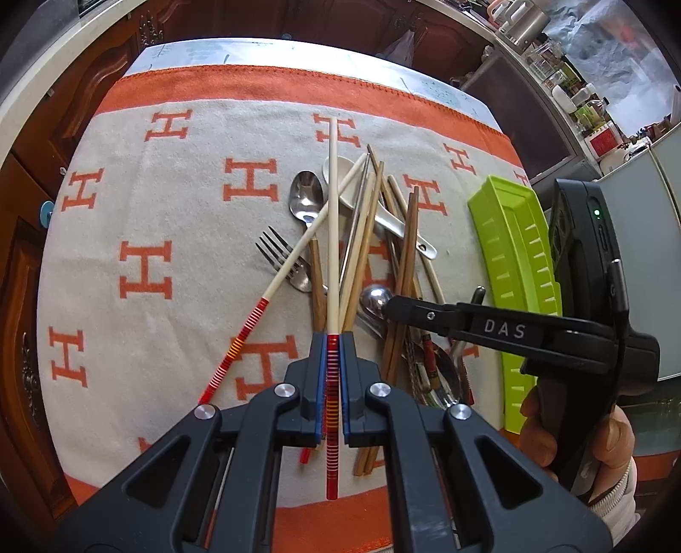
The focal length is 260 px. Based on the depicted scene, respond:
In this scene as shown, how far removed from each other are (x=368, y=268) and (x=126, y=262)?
0.194 m

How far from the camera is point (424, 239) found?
0.238 meters

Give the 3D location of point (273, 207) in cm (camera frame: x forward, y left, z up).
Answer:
(20.1, 4.8, 4.8)

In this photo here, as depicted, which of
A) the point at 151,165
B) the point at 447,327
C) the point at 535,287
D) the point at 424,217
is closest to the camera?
the point at 447,327

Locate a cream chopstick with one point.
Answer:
(332, 220)

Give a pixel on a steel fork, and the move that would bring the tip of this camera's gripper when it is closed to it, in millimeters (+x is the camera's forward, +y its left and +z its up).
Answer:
(283, 259), offset (61, 37, 41)

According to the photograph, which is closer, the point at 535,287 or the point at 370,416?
the point at 370,416

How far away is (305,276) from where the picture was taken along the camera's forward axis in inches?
7.54

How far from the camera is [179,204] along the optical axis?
7.01 inches

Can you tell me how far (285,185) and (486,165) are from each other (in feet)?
0.987

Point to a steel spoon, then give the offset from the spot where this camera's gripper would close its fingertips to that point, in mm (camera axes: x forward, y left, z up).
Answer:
[306, 197], offset (74, 21, 91)

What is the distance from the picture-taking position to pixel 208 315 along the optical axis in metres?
0.165

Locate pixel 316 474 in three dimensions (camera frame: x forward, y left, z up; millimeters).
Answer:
(152, 12, -155)

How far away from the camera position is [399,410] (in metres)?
0.069

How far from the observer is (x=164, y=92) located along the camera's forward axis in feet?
0.654

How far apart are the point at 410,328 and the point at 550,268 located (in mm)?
237

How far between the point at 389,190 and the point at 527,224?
22.2 centimetres

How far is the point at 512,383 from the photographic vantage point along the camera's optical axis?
8.34 inches

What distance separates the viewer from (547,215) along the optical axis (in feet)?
1.961

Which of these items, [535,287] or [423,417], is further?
[535,287]
